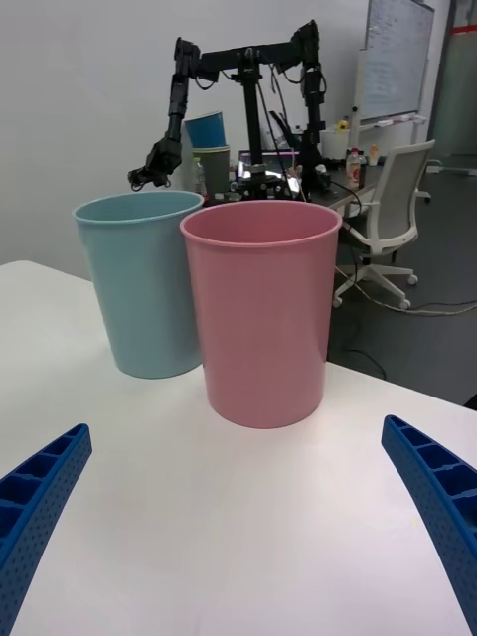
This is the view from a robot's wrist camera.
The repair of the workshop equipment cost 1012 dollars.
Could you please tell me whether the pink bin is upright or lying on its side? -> The pink bin is standing upright.
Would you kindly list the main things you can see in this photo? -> Bins, a white table, black robot arms, an office chair, a whiteboard, a desk and blue gripper fingers
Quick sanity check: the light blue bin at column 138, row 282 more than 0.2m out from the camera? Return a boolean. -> True
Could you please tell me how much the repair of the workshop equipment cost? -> The repair cost 1012 dollars.
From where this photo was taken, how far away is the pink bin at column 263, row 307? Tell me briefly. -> It's 0.364m away.
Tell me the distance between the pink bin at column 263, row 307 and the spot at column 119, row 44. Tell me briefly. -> Somewhere around 1.774m.
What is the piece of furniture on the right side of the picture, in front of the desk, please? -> A white office chair
